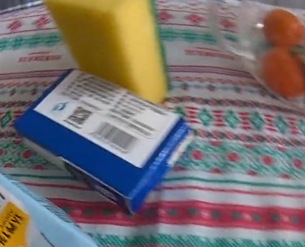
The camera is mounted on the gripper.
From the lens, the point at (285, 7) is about 17.7 centimetres away.
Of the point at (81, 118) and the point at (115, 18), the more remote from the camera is the point at (81, 118).
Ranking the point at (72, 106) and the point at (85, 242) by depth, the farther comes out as the point at (72, 106).
